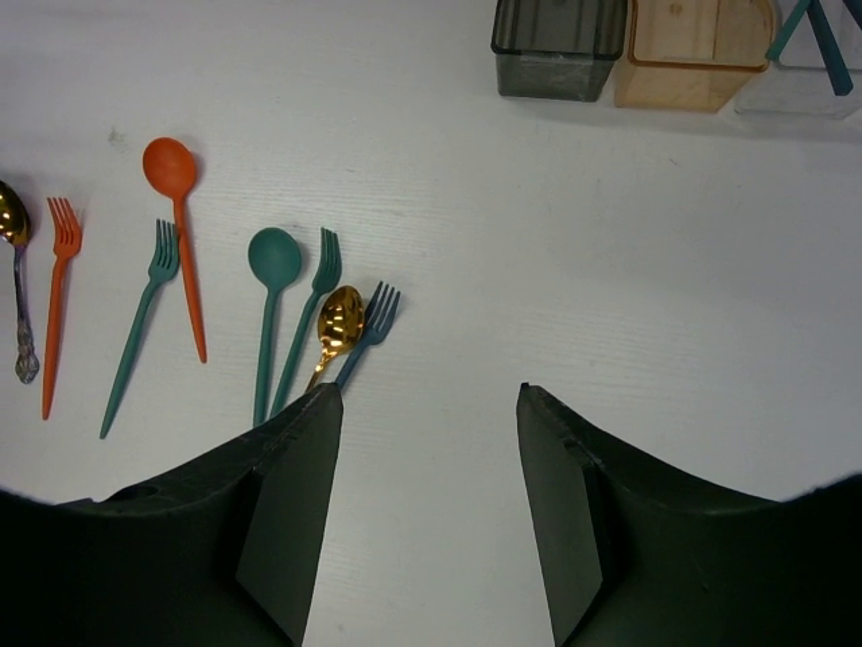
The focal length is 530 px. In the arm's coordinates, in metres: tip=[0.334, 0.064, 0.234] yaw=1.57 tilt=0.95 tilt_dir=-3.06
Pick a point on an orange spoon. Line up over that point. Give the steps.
Orange spoon: at (169, 162)
Spot straight below the gripper: (471, 379)
Offset right in the image ≈ -0.229 m
Offset up in the image ≈ 0.165 m
Image right, in the arm's axes = (cos(yaw), sin(yaw)) = (cos(1.57), sin(1.57)) = (0.001, 1.000)
Image up, in the arm's axes = (-sin(yaw), cos(yaw)) = (-1.000, 0.001)
Move = offset right · image right + offset up · image up = -0.229 · (0.001, 1.000) + 0.165 · (-1.000, 0.001) = (-0.165, -0.229) m
Target = tip + move = (0.334, 0.064) + (-0.165, -0.229) = (0.169, -0.165) m
Length of the move = √((-0.165)² + (-0.229)²) = 0.282 m
Already lined up (within 0.02 m)? 0.282 ≥ 0.02, so no
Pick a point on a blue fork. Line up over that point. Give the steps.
Blue fork: at (381, 310)
Spot straight below the gripper: (471, 379)
Offset right in the image ≈ -0.064 m
Offset up in the image ≈ 0.049 m
Image right, in the arm's axes = (cos(yaw), sin(yaw)) = (cos(1.57), sin(1.57)) = (0.001, 1.000)
Image up, in the arm's axes = (-sin(yaw), cos(yaw)) = (-1.000, 0.001)
Move = offset right · image right + offset up · image up = -0.064 · (0.001, 1.000) + 0.049 · (-1.000, 0.001) = (-0.049, -0.064) m
Target = tip + move = (0.334, 0.064) + (-0.049, -0.064) = (0.285, 0.000) m
Length of the move = √((-0.049)² + (-0.064)²) = 0.081 m
Already lined up (within 0.02 m)? 0.081 ≥ 0.02, so no
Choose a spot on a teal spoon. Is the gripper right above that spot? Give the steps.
Teal spoon: at (274, 250)
Spot straight below the gripper: (471, 379)
Offset right in the image ≈ -0.143 m
Offset up in the image ≈ 0.094 m
Image right, in the arm's axes = (cos(yaw), sin(yaw)) = (cos(1.57), sin(1.57)) = (0.001, 1.000)
Image up, in the arm's axes = (-sin(yaw), cos(yaw)) = (-1.000, 0.001)
Move = offset right · image right + offset up · image up = -0.143 · (0.001, 1.000) + 0.094 · (-1.000, 0.001) = (-0.094, -0.143) m
Target = tip + move = (0.334, 0.064) + (-0.094, -0.143) = (0.240, -0.079) m
Length of the move = √((-0.094)² + (-0.143)²) = 0.171 m
Lined up (within 0.02 m)? 0.171 ≥ 0.02, so no
